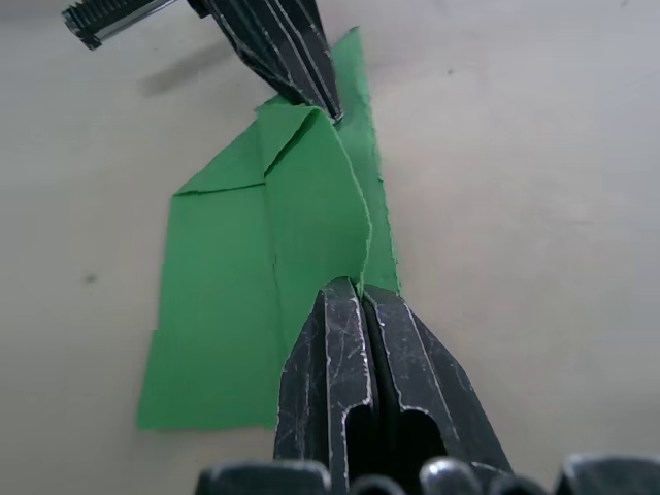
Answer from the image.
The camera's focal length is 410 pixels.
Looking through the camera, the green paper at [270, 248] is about 12.1 cm away.
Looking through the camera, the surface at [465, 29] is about 14.7 cm away.
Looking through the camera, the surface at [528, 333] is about 9.6 cm away.
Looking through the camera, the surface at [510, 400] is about 9.0 cm away.
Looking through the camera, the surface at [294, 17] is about 13.3 cm away.
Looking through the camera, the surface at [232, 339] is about 11.2 cm away.
